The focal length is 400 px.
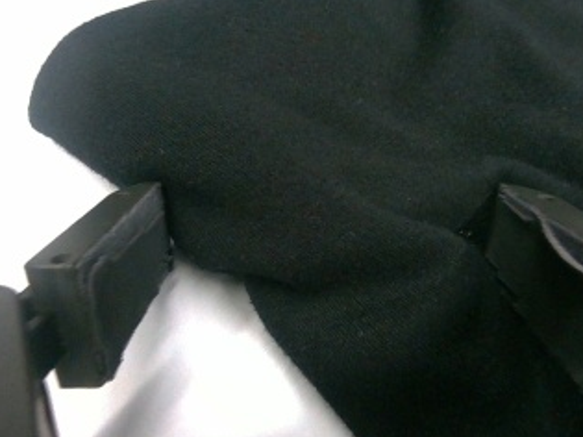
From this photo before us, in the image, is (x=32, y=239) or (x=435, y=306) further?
(x=32, y=239)

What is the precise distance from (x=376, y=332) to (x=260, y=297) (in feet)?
0.099

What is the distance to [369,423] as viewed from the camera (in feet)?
0.301

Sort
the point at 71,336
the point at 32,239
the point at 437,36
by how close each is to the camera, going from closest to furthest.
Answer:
the point at 71,336 → the point at 32,239 → the point at 437,36

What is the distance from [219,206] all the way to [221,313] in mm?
28

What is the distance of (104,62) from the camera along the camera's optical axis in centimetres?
11.9

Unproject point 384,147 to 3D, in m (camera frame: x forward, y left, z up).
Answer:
(0.113, -0.026, 0.020)

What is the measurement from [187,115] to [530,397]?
0.108m

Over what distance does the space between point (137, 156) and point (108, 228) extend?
3.7 cm

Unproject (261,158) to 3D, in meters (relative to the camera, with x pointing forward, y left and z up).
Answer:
(0.103, 0.008, 0.015)

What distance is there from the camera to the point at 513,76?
132 millimetres

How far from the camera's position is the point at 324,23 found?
131 mm

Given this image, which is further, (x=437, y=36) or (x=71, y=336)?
(x=437, y=36)

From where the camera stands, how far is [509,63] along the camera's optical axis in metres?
0.136

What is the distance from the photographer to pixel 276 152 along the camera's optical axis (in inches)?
4.09

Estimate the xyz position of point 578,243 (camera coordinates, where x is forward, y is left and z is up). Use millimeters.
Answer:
(73, -53, -5)

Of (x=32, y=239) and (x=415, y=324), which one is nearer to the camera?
(x=415, y=324)

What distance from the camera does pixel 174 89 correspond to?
11.4 cm

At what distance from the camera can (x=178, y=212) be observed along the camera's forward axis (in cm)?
10.6

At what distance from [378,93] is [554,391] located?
92 mm

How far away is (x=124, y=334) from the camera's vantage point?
0.265 ft

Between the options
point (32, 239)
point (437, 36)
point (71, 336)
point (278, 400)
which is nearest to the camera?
point (71, 336)

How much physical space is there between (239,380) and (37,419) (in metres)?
0.068
